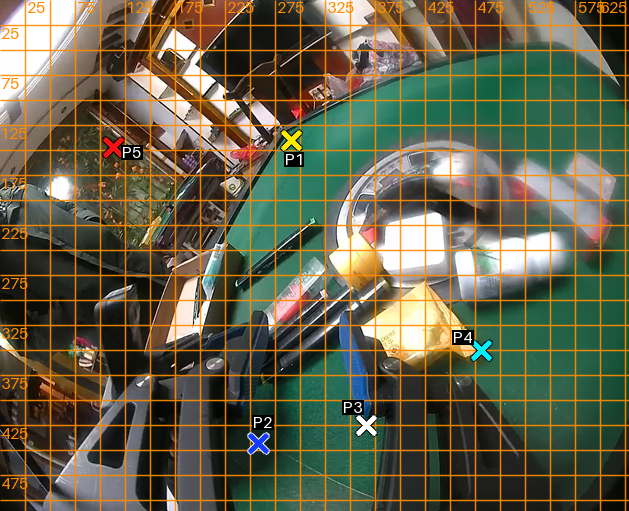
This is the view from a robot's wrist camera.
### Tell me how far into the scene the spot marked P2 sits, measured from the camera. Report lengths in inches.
about 7.0 inches

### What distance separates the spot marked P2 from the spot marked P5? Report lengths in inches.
about 138.5 inches

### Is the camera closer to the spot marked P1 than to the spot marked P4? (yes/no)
no

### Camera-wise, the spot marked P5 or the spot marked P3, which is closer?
the spot marked P3

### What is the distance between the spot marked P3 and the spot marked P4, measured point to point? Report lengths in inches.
about 3.6 inches

